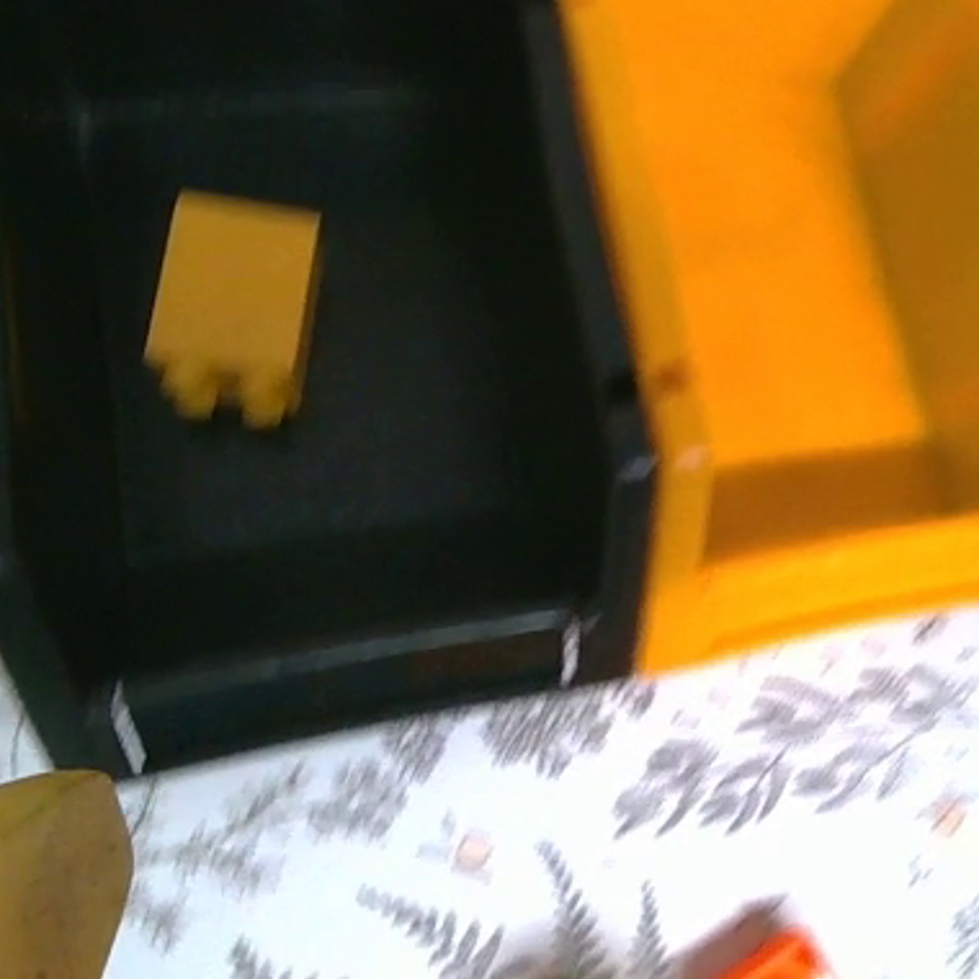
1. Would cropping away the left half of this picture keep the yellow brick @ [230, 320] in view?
no
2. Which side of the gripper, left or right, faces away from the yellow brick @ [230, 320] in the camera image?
right
